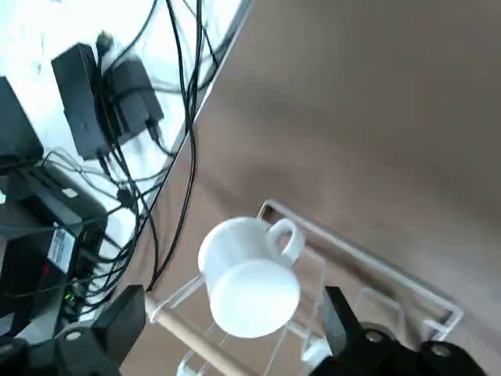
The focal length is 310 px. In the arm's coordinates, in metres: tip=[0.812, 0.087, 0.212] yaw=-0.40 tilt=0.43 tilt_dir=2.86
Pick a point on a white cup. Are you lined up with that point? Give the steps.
White cup: at (249, 276)
Spot straight below the gripper: (300, 231)
Error right in the picture ≈ -0.017 m
Error up in the picture ≈ -0.016 m
Picture right, in the arm's axes = (cos(yaw), sin(yaw)) = (cos(-0.40), sin(-0.40)) = (0.921, -0.389)
Picture up, in the arm's axes = (-sin(yaw), cos(yaw)) = (0.389, 0.921)
Move = error right × picture right + error up × picture up = -0.017 × (0.921, -0.389) + (-0.016) × (0.389, 0.921) = (-0.022, -0.008) m
Goal = tip + move = (0.812, 0.087) + (-0.022, -0.008) = (0.790, 0.079) m
Distance to move = √((-0.022)² + (-0.008)²) = 0.023 m
Lined up (within 0.02 m)? 0.023 ≥ 0.02, so no
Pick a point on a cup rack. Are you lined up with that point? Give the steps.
Cup rack: at (352, 267)
Spot straight below the gripper: (300, 231)
Error right in the picture ≈ 0.032 m
Error up in the picture ≈ -0.068 m
Picture right, in the arm's axes = (cos(yaw), sin(yaw)) = (cos(-0.40), sin(-0.40)) = (0.921, -0.389)
Picture up, in the arm's axes = (-sin(yaw), cos(yaw)) = (0.389, 0.921)
Move = error right × picture right + error up × picture up = 0.032 × (0.921, -0.389) + (-0.068) × (0.389, 0.921) = (0.003, -0.075) m
Goal = tip + move = (0.812, 0.087) + (0.003, -0.075) = (0.815, 0.012) m
Distance to move = √(0.003² + (-0.075)²) = 0.075 m
Lined up (within 0.02 m)? 0.075 ≥ 0.02, so no
